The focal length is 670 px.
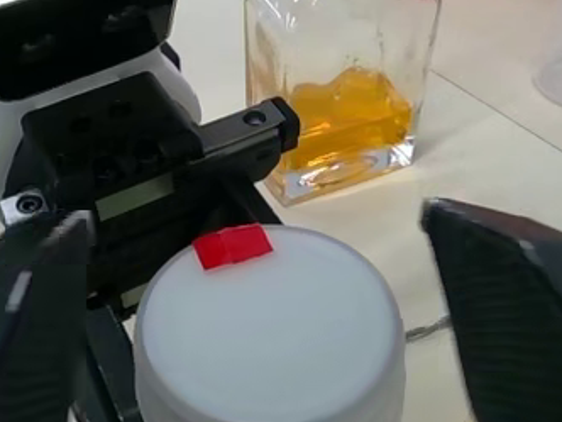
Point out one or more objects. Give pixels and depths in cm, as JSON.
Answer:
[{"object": "white cap", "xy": [273, 319], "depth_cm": 9.4}]

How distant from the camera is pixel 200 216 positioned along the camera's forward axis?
0.553ft

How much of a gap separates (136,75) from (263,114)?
0.03 meters

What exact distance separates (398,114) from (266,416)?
32.7cm

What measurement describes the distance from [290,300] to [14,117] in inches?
3.60

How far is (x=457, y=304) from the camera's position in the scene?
103 mm

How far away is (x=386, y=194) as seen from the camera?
40.3 cm

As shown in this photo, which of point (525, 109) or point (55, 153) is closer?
point (55, 153)

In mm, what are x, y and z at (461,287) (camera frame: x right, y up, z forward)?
(26, -11, 101)

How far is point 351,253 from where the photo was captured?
0.10 m

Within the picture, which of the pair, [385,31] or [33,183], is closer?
[33,183]

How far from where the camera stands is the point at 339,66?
13.89 inches

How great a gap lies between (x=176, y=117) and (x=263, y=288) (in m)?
0.07

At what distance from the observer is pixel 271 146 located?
0.548ft

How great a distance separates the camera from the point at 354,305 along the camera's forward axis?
0.10m

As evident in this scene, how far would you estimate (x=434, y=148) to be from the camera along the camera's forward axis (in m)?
0.43

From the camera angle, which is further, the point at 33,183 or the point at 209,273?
the point at 33,183

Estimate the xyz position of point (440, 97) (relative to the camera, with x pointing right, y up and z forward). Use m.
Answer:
(0.110, 0.079, 0.473)
